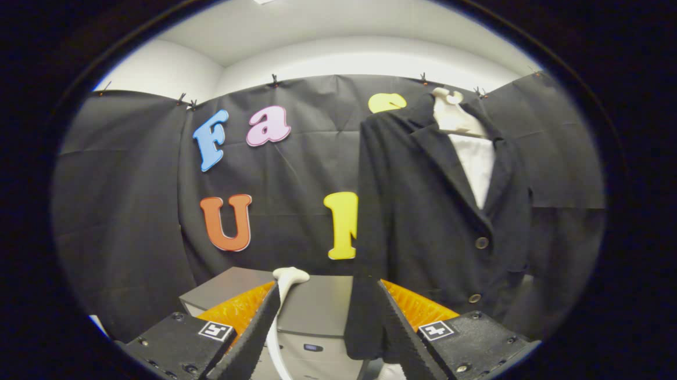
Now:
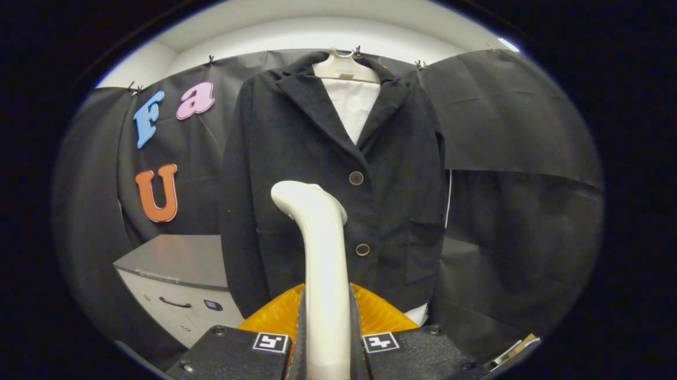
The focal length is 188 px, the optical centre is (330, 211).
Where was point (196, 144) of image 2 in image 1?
[272, 175]
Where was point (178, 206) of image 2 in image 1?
[251, 238]
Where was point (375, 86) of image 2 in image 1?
[488, 144]
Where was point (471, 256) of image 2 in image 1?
[526, 285]
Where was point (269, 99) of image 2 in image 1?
[407, 156]
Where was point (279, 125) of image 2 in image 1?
[425, 188]
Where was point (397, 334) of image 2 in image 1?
on the gripper
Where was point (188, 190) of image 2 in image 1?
[264, 223]
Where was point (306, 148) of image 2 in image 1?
[449, 215]
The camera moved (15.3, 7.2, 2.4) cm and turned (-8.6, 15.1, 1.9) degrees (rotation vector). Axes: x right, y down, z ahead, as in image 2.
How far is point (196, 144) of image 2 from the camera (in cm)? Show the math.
In image 1: (272, 175)
Lens distortion: too large to triangulate
Depth by eye: about 59.1 cm
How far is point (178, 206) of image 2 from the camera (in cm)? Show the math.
In image 1: (251, 238)
Lens distortion: too large to triangulate
Depth by eye: about 64.0 cm
